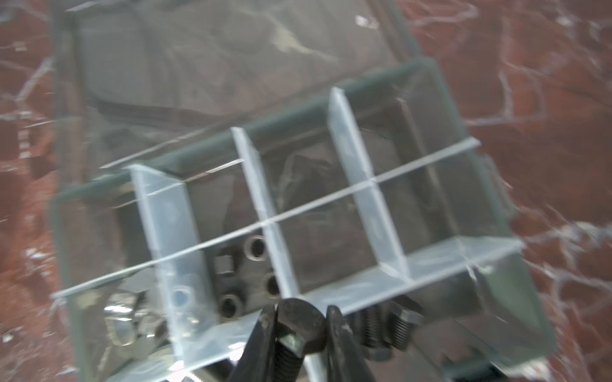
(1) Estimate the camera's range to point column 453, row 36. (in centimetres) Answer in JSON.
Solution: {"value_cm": 20.6}
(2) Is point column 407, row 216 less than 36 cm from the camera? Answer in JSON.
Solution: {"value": true}
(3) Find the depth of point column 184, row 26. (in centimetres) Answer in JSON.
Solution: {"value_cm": 21.8}
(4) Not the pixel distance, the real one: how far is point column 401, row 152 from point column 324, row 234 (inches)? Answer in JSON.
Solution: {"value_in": 3.8}
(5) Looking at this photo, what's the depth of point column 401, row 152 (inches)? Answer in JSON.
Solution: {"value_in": 7.6}
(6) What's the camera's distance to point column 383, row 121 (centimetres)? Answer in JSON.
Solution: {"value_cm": 19.5}
